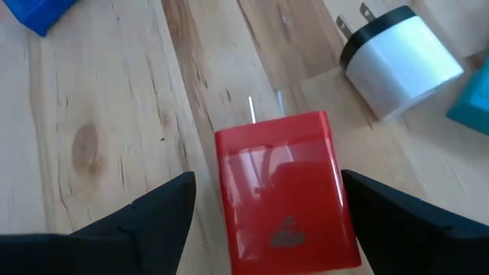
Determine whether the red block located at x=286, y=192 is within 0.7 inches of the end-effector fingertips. No.
